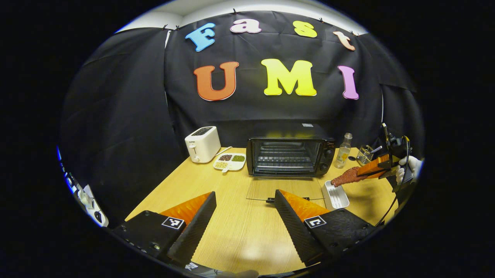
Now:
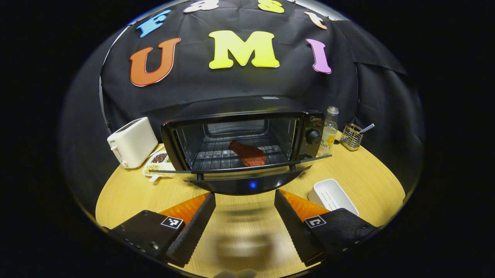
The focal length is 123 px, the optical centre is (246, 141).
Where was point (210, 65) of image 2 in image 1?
[265, 92]
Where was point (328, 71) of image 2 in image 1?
[356, 97]
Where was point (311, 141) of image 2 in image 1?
[326, 156]
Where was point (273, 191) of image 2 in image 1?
[301, 184]
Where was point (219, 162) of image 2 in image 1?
[271, 164]
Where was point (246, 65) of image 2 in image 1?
[291, 94]
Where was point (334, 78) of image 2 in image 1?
[361, 101]
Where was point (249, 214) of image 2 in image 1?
hidden
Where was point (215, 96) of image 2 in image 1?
[268, 117]
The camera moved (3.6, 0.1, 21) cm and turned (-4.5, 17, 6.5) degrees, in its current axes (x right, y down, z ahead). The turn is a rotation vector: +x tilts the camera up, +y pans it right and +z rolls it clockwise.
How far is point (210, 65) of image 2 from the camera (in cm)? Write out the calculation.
Match in image 1: (265, 92)
Lens distortion: too large to triangulate
Estimated depth ≈ 44.2 cm
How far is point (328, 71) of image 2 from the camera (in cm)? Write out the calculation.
Match in image 1: (356, 97)
Lens distortion: too large to triangulate
Estimated depth ≈ 51.0 cm
